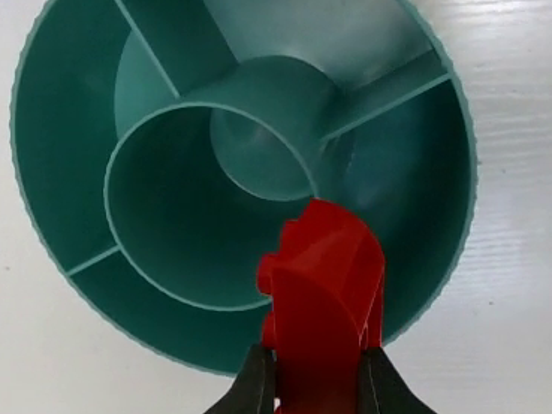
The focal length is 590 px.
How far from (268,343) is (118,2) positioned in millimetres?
105

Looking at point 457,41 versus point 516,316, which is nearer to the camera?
point 457,41

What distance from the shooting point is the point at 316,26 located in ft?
0.776

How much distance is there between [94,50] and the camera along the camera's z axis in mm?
224

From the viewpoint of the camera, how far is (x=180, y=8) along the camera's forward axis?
216 millimetres

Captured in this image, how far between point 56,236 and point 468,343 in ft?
0.666

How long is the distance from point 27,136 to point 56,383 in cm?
21.1

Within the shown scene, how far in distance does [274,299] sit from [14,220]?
24.5 cm

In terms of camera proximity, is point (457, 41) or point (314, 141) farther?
point (457, 41)

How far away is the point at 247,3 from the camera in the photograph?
0.239 metres

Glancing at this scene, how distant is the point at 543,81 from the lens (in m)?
0.245

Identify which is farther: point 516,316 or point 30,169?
point 516,316

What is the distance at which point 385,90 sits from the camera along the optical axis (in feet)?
0.649

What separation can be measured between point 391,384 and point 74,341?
280 mm

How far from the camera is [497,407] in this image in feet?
0.993

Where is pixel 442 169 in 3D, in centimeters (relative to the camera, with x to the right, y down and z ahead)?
(6.1, -1.4, 21.6)

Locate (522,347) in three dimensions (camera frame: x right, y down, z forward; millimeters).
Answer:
(127, 72, 288)

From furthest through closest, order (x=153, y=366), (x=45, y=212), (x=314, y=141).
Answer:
(x=153, y=366) > (x=45, y=212) > (x=314, y=141)

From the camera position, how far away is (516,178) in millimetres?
261

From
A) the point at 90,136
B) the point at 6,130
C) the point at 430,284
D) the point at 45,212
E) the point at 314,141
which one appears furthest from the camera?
the point at 6,130

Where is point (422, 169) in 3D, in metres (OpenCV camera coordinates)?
(0.058, -0.015, 0.232)

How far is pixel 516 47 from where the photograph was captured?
0.798 ft

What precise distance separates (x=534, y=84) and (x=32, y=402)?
13.37 inches
